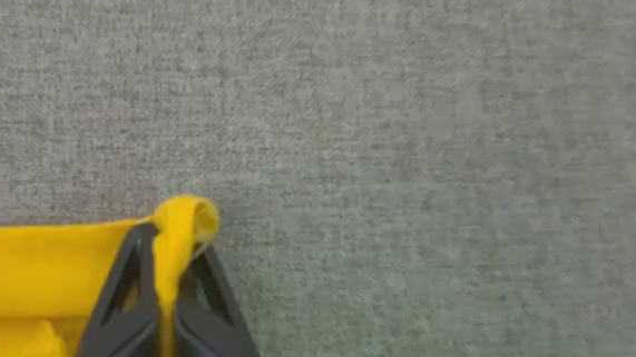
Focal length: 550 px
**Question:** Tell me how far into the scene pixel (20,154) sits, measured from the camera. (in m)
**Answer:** About 0.093 m

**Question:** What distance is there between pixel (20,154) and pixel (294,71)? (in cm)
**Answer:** About 5.6 cm

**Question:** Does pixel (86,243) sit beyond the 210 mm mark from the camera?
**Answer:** Nope

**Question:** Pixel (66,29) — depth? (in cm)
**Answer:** About 10.1 cm

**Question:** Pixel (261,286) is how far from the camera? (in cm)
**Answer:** About 10.1 cm

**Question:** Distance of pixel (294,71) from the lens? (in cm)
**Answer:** About 11.3 cm

